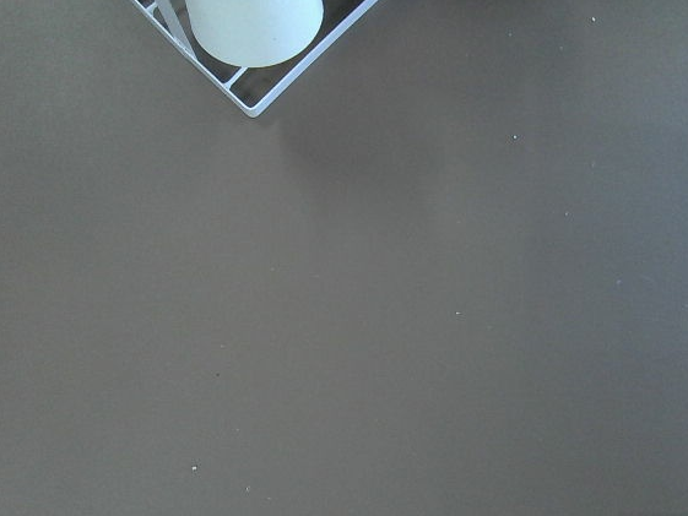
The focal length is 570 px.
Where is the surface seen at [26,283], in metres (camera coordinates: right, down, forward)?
(-0.216, 0.018, 0.389)

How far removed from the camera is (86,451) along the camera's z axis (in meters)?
0.374

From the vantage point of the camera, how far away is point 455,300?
396 mm

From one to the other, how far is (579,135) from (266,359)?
0.904 ft

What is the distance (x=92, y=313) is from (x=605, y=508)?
37.2cm

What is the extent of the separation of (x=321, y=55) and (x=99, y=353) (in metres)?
0.260

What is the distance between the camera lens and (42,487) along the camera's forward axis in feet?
1.215

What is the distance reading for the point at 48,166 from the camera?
1.314 ft

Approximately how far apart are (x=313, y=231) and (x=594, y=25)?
261 millimetres

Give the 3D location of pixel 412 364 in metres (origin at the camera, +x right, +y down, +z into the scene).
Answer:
(0.047, 0.073, 0.389)

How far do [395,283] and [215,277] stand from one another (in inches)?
4.90

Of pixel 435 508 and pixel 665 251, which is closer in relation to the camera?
pixel 435 508

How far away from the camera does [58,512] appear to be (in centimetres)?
36.8

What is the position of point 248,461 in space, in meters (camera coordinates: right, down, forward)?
(-0.064, 0.136, 0.377)

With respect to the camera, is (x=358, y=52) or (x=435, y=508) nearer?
(x=435, y=508)

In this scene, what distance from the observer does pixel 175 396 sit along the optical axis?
381 mm

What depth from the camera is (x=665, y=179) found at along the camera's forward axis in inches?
16.27

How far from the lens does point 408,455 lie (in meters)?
0.380

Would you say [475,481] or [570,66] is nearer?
[475,481]

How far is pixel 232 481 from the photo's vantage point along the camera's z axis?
1.229ft
